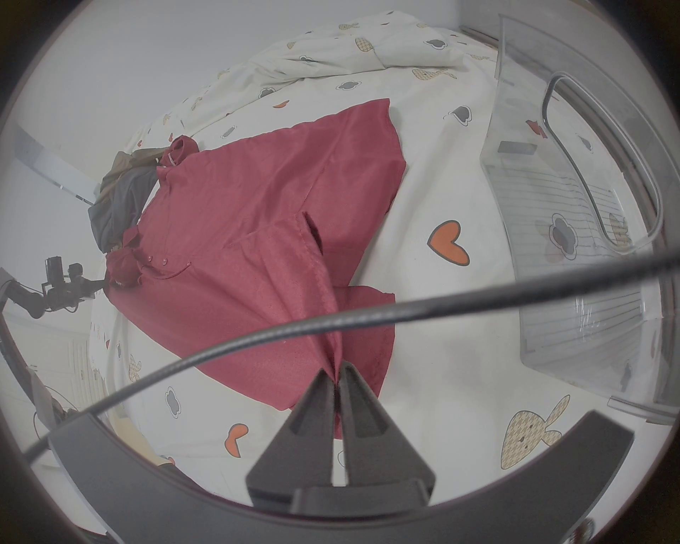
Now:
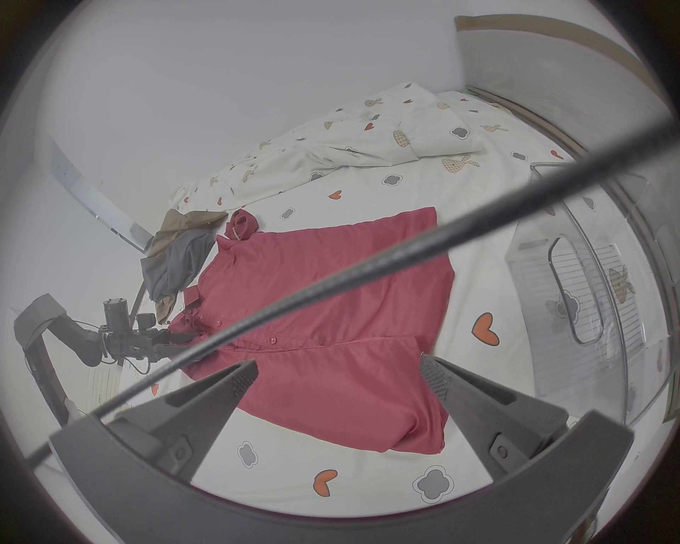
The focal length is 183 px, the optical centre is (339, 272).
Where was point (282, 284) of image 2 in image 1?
[207, 201]
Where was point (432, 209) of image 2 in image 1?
[386, 101]
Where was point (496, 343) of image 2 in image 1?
[465, 263]
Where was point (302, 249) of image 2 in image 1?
[232, 160]
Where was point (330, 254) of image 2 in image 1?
[258, 159]
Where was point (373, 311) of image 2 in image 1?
[292, 214]
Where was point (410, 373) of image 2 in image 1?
[317, 287]
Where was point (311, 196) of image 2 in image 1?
[256, 110]
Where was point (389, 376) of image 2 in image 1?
[290, 292]
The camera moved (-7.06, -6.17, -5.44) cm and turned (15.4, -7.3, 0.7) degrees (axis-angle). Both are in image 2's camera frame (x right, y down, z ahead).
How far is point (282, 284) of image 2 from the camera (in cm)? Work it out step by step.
Match in image 1: (207, 201)
Lens distortion: too large to triangulate
Depth by eye ≈ 34.5 cm
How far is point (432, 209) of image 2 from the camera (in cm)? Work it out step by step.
Match in image 1: (386, 101)
Lens distortion: too large to triangulate
Depth by eye ≈ 26.8 cm
